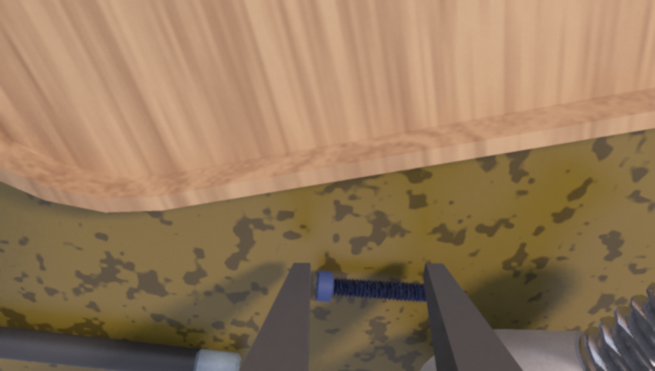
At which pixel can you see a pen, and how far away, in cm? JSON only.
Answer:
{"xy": [109, 352], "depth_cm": 13.9}

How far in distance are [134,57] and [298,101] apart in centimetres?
3.2

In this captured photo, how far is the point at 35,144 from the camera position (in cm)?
10.3

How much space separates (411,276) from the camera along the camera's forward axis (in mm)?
129

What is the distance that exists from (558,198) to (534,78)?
0.112 feet

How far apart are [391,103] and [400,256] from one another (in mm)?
45

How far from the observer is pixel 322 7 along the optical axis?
86 mm

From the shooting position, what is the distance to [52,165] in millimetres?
103

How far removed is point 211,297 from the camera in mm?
135

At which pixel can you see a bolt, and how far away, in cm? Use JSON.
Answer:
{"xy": [366, 289], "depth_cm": 12.4}

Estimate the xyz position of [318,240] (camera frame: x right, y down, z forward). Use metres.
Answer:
(-0.002, 0.014, 0.122)

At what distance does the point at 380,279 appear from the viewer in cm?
13.0

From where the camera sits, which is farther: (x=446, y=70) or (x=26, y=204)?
(x=26, y=204)

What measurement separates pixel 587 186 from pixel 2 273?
149 millimetres

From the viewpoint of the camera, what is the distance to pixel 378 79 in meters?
0.093

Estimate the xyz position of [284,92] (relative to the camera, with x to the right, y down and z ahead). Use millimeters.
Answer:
(-8, -18, 95)

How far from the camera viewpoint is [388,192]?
11.3cm

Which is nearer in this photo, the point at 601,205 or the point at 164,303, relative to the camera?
the point at 601,205

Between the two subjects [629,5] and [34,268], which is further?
[34,268]
